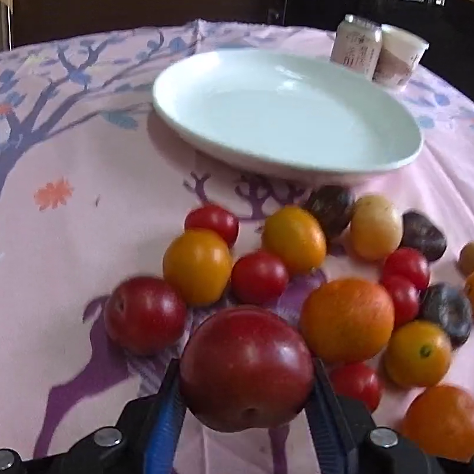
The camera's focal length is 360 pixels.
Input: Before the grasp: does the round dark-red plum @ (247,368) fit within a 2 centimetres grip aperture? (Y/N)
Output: N.
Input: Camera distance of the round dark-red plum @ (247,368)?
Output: 9.5 centimetres.
